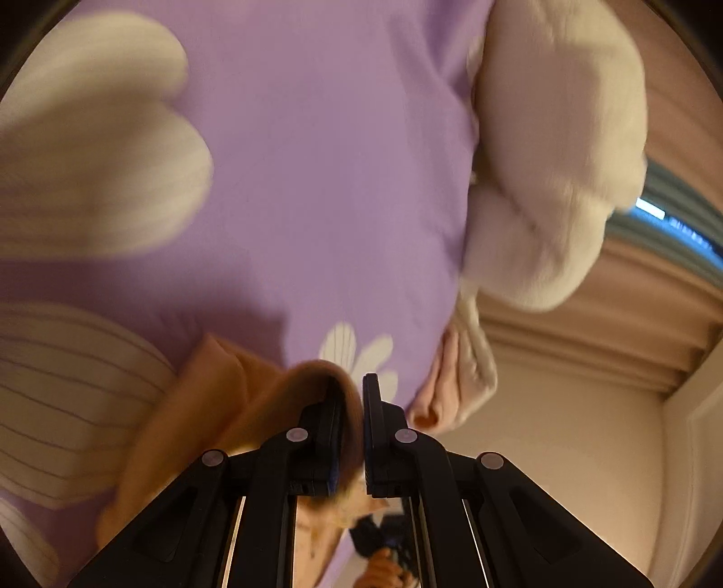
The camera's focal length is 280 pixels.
Point [287, 435] has a depth from the camera of 7.4 cm.
Point [350, 408] has a depth from the camera of 9.6 cm.
Point [120, 312] has a depth from the camera of 6.5 cm.
